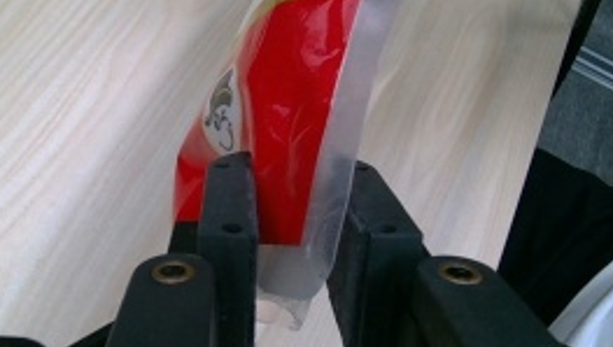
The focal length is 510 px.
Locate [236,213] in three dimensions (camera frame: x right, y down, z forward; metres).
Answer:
(-0.013, 0.007, 0.089)

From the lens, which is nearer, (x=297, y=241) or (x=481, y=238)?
(x=297, y=241)

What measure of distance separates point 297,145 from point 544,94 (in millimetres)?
329

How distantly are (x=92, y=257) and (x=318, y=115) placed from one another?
20.0cm

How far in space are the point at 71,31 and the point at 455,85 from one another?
0.844ft

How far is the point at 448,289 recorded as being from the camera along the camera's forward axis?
74mm

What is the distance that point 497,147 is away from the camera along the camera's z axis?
1.142ft

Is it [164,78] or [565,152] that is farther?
[565,152]

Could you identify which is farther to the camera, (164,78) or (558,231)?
(558,231)

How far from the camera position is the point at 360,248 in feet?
0.28

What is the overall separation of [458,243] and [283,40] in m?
0.24

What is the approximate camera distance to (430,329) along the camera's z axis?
0.07 meters

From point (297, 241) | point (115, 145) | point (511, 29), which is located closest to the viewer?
point (297, 241)

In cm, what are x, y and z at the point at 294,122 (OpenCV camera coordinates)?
(-0.3, -1.0, 10.1)

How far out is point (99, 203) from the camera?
0.27m

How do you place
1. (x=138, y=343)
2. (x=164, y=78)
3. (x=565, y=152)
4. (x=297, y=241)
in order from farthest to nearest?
(x=565, y=152), (x=164, y=78), (x=297, y=241), (x=138, y=343)

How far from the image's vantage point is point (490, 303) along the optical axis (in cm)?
7.1

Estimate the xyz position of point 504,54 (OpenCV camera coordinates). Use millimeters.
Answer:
(142, -86, 386)

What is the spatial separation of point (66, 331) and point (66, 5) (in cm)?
20.6

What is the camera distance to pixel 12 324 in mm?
229

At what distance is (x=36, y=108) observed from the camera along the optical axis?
27.9cm

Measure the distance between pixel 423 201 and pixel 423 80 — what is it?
9.0cm

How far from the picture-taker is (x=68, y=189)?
10.41 inches
